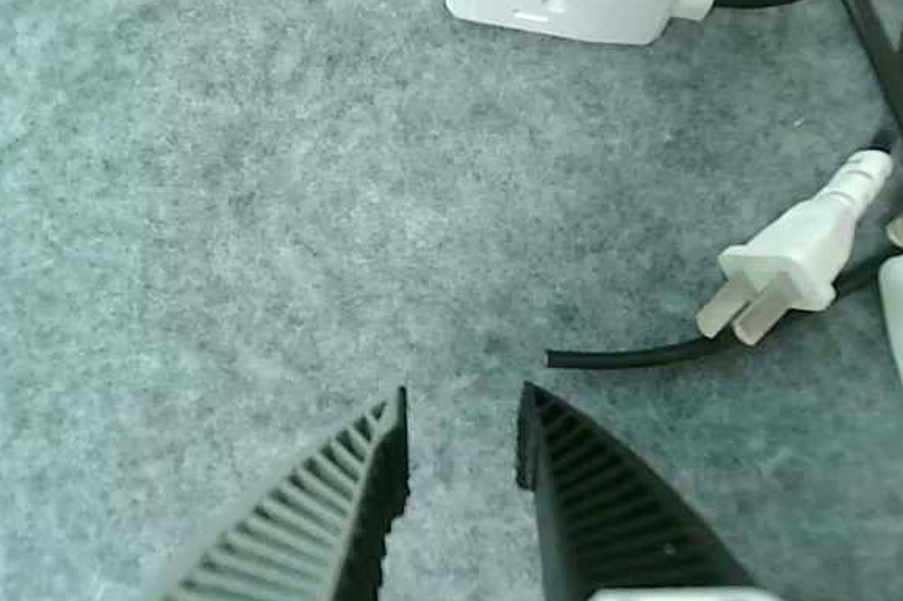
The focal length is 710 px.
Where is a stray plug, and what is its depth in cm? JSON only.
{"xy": [781, 254], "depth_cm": 12.6}
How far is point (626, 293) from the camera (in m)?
0.143
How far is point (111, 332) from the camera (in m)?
0.148
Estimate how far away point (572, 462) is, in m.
0.098
